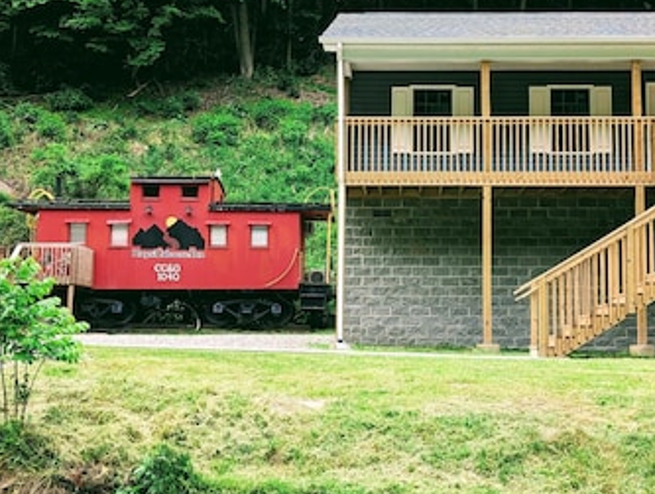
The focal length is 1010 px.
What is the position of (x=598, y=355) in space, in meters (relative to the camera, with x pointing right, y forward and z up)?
(5.00, 18.30, -2.00)

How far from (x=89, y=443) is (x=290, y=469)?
155 centimetres

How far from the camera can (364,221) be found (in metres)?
20.1

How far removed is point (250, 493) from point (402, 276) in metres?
13.1

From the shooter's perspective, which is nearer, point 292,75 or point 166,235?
point 166,235

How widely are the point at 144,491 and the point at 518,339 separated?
13429mm

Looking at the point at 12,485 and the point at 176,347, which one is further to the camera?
the point at 176,347

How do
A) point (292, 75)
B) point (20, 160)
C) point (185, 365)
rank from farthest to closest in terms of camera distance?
point (292, 75), point (20, 160), point (185, 365)

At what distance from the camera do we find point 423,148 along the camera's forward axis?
1969 cm

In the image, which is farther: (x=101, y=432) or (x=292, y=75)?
(x=292, y=75)

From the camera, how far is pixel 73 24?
38992mm

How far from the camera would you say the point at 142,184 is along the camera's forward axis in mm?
23130

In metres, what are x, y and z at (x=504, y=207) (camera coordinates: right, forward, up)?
(3.55, 20.01, 0.79)

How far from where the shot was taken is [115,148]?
35.1 meters

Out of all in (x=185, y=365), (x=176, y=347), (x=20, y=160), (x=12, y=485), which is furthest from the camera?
(x=20, y=160)

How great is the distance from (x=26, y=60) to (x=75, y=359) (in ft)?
127

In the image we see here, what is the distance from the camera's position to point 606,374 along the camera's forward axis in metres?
10.9

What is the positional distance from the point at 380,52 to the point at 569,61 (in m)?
3.79

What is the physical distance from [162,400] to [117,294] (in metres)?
15.1

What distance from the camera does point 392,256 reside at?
2003cm

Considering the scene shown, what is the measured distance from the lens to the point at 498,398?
29.0ft

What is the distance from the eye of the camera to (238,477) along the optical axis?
24.2 feet

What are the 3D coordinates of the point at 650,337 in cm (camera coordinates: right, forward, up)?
(635, 1946, -179)
